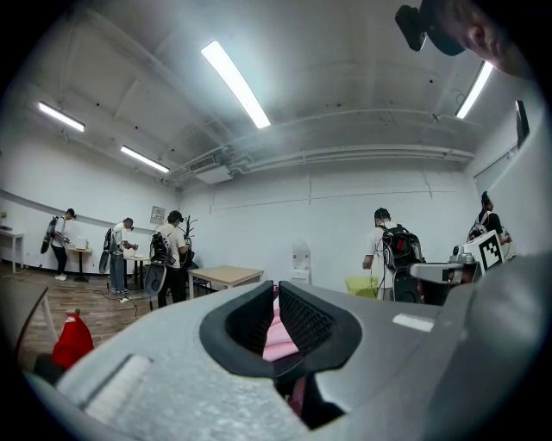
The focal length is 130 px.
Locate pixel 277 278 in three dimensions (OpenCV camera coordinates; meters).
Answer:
(0.020, 1.190, 2.445)

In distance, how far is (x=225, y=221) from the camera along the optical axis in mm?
3214

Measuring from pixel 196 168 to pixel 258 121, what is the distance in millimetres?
2125

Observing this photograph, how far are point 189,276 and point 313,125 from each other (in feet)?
12.55

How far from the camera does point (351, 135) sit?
240.6 cm

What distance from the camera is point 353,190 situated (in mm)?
2299

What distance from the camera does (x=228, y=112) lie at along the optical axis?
80.38 inches

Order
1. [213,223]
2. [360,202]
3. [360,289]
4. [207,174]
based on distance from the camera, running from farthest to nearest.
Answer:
[213,223] > [207,174] > [360,202] > [360,289]

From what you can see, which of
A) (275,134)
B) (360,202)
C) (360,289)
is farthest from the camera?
(275,134)

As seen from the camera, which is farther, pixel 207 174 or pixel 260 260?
pixel 207 174

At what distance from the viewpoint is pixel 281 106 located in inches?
79.86

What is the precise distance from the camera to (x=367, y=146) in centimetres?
175.9

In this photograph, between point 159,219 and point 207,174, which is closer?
point 207,174

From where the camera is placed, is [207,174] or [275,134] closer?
[275,134]

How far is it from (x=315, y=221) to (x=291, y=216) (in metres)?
0.49

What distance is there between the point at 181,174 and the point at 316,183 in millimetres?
4010

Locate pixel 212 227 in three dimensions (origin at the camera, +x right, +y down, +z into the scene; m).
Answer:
(-1.732, 0.248, 3.340)

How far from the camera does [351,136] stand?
2.44 m

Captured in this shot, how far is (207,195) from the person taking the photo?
3.73m

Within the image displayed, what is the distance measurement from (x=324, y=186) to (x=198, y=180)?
3927 mm

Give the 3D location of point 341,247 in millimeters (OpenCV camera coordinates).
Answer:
(1161, 520, 2169)

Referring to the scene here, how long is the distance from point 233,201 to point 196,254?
191.8cm

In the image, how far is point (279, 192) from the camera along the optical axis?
2853mm
